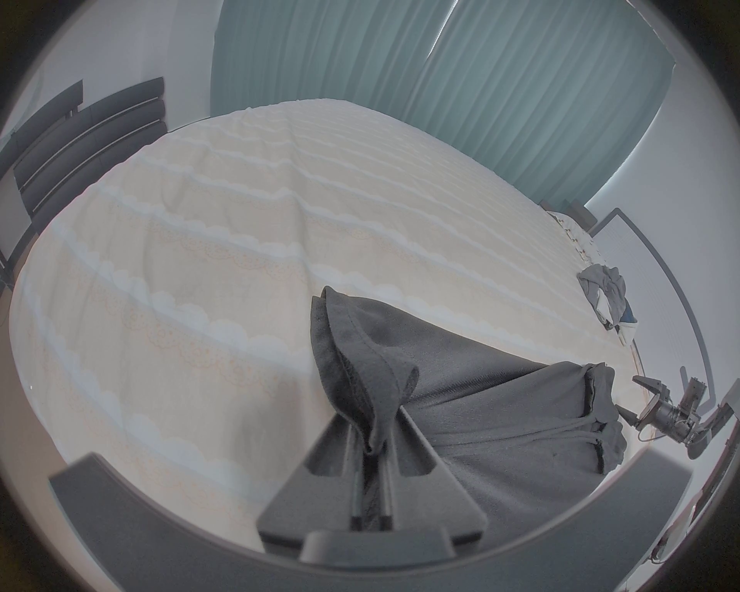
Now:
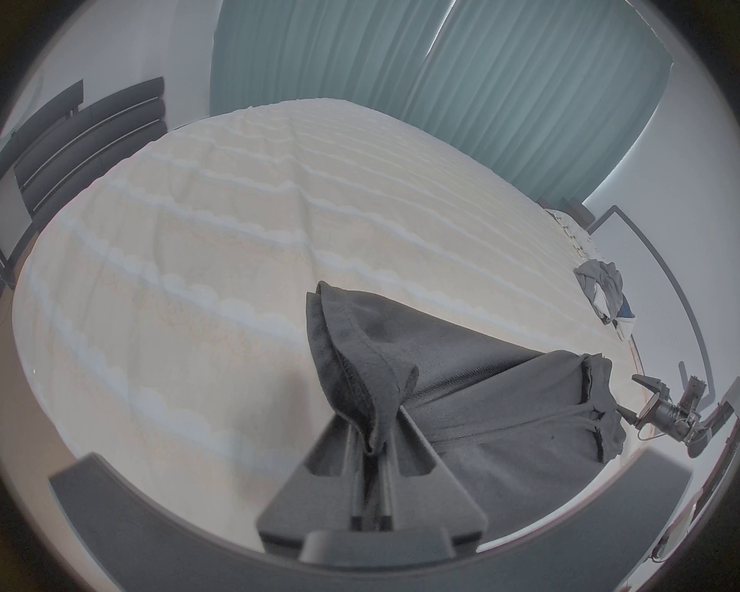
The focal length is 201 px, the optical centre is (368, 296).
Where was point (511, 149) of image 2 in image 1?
[513, 151]
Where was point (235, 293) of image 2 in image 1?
[226, 312]
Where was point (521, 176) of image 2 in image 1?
[523, 178]
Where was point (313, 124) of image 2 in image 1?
[313, 126]
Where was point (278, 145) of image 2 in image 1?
[275, 149]
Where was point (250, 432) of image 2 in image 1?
[244, 461]
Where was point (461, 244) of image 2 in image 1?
[464, 252]
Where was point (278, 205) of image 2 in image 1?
[273, 214]
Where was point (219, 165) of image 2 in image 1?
[213, 170]
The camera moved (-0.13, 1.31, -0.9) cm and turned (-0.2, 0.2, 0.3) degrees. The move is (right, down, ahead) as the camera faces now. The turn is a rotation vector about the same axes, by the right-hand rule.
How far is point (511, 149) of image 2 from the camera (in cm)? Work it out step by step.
Same point in image 1: (513, 151)
Lens distortion: too large to triangulate
Estimated depth ≈ 105.6 cm
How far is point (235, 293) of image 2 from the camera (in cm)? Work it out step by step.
Same point in image 1: (226, 312)
Lens distortion: too large to triangulate
Estimated depth ≈ 12.4 cm
